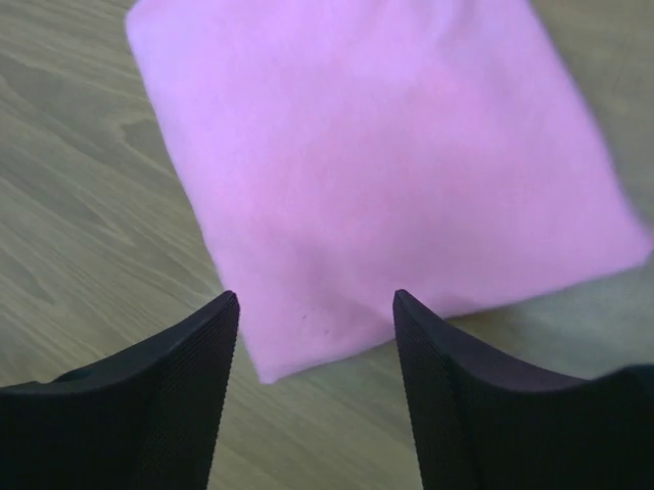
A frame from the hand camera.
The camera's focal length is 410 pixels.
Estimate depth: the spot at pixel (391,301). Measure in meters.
0.207

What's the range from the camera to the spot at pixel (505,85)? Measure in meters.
0.182

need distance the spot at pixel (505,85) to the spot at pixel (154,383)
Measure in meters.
0.183

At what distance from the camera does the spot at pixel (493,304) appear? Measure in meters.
0.181

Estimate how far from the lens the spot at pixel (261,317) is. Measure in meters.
0.228

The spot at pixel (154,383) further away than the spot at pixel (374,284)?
No.

